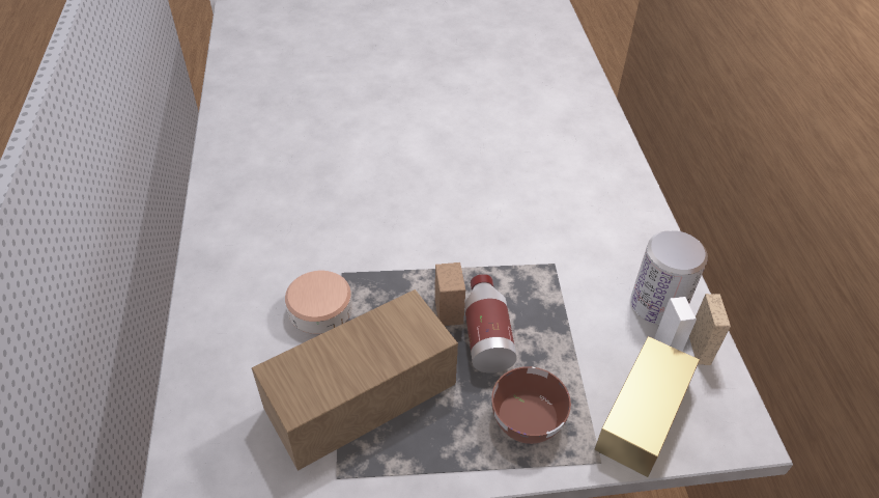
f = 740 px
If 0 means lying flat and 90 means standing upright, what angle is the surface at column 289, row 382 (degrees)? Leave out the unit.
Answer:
0
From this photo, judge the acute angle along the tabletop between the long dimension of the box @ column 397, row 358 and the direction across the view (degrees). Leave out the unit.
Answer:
33
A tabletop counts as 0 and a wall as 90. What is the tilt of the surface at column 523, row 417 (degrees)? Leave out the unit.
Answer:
0
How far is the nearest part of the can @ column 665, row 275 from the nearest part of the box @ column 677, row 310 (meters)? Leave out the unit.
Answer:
0.02
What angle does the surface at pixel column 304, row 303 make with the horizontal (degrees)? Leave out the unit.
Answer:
0
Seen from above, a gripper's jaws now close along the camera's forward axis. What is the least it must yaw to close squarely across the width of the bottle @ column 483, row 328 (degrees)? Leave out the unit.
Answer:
85
